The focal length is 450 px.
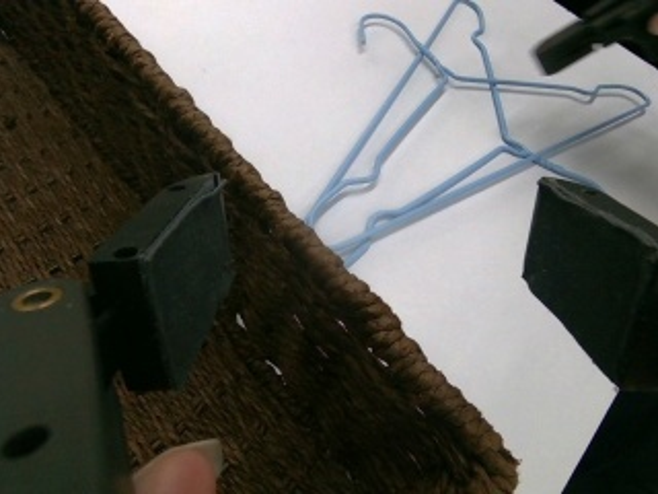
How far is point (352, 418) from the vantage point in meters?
0.163

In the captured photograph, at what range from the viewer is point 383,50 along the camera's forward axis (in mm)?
395

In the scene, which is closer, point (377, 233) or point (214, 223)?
point (214, 223)

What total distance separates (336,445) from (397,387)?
9.2cm

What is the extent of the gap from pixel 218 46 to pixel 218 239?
29.7cm

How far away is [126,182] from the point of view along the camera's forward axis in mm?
261

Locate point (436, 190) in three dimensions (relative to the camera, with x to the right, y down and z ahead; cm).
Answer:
(7.8, -4.1, 31.7)

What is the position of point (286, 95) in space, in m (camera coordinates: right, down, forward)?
(-0.031, -0.114, 0.337)

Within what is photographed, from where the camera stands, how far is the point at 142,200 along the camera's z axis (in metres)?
0.257

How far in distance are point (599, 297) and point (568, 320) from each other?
12 millimetres

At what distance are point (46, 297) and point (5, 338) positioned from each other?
1.2 cm

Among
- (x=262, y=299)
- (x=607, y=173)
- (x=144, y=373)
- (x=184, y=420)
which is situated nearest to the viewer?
(x=144, y=373)

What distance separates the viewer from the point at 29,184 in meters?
0.252

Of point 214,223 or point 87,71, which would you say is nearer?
point 214,223

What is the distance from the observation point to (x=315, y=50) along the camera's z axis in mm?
374

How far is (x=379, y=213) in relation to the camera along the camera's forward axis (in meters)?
0.294

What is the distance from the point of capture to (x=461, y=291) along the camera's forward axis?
0.275 meters

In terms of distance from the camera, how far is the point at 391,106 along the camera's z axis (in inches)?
14.02

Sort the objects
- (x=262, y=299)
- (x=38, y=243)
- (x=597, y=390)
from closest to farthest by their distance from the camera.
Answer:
(x=262, y=299) → (x=38, y=243) → (x=597, y=390)

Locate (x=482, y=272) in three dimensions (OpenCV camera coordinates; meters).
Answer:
(0.100, 0.017, 0.286)

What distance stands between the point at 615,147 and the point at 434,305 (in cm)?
26.6

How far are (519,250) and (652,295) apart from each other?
24.3cm
